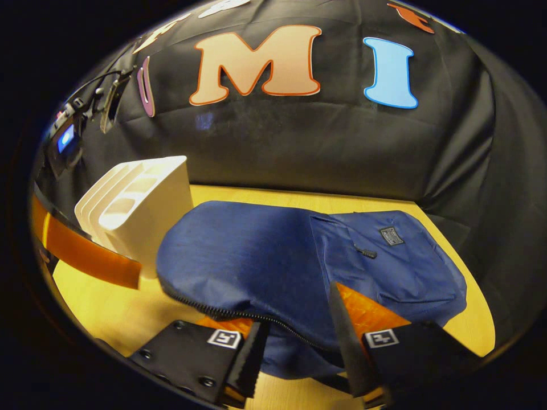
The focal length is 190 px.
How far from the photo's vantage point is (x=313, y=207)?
49.5cm

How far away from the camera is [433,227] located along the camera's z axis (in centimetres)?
38.3

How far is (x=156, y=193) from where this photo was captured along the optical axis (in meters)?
0.271

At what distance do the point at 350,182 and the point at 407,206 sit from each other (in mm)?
230

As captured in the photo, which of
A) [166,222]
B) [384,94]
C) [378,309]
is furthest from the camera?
[384,94]

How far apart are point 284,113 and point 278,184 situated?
0.813 feet

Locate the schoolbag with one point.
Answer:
[259,250]

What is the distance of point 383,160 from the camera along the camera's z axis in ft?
1.503

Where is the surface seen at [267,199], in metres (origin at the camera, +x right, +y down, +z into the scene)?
(-0.018, -0.020, 0.538)

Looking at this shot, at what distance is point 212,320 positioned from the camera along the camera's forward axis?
0.086 meters

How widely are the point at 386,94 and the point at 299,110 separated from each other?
256mm

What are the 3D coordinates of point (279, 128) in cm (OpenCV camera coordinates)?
(0.9, -24.3, 47.3)

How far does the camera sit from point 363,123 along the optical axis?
0.416 m

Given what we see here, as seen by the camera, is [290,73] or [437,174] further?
[437,174]

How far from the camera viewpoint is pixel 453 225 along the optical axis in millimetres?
493

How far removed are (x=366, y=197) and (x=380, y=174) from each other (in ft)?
0.332

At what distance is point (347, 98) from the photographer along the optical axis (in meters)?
0.387

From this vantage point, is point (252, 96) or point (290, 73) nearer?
point (290, 73)
